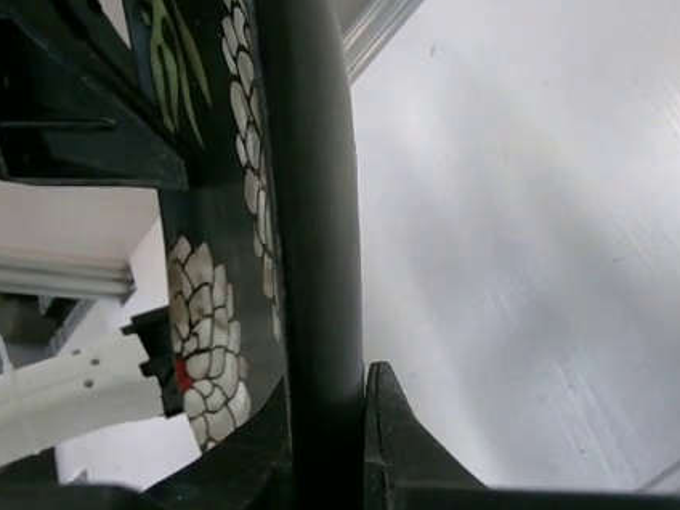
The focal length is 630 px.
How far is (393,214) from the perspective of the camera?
53.6cm

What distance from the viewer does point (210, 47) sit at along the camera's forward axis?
0.689 feet

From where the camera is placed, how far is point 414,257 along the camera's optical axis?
512mm

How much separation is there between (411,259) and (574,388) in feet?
0.564

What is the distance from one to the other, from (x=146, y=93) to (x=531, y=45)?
0.316m

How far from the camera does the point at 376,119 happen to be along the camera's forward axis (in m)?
0.567

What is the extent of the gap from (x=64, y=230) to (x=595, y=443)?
65.3 cm

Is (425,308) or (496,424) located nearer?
(496,424)

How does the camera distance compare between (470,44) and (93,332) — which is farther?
(93,332)

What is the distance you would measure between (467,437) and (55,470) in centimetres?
77.0

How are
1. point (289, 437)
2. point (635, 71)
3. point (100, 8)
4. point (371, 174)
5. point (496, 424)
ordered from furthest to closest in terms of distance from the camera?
point (371, 174) > point (496, 424) > point (635, 71) > point (100, 8) > point (289, 437)

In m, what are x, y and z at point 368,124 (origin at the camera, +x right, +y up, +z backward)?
(0.026, 0.117, -0.575)

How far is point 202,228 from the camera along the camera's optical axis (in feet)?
0.797

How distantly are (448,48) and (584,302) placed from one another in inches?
9.44

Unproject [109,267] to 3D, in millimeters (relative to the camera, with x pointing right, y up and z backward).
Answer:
(-304, -17, -849)

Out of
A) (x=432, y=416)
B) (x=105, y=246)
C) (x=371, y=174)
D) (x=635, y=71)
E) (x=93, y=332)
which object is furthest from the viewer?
(x=93, y=332)

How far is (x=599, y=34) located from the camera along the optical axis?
42.2 centimetres

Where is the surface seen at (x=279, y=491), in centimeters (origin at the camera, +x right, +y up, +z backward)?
(-0.8, -3.0, -7.8)

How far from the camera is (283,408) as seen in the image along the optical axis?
106mm

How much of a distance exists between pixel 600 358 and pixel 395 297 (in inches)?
7.13

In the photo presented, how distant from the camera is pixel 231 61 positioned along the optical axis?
20.5 centimetres

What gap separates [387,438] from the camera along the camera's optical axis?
0.304 ft
